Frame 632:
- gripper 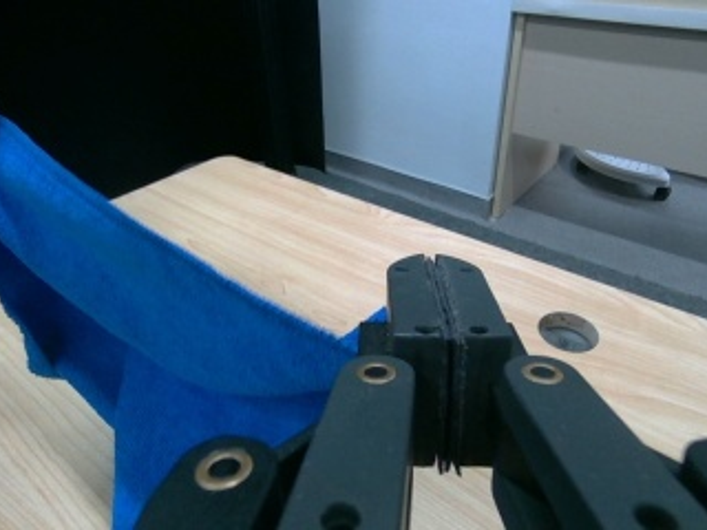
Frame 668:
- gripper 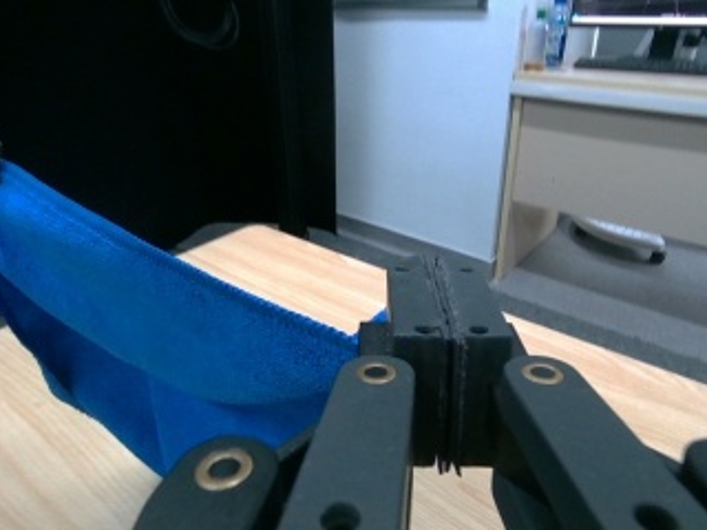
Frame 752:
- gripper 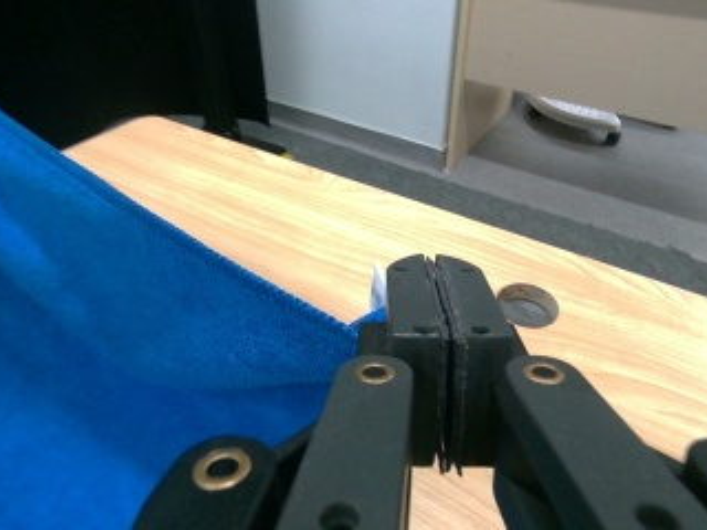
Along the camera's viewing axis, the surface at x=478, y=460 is 0.08 m out.
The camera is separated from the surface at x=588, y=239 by 1.33 m.
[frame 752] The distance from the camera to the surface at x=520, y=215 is 1.44 m.
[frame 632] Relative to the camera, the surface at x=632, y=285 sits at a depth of 1.33 m.
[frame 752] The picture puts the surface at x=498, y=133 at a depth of 1.85 m.
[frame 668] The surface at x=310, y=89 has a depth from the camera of 1.82 m.
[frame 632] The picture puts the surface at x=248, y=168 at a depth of 0.69 m.
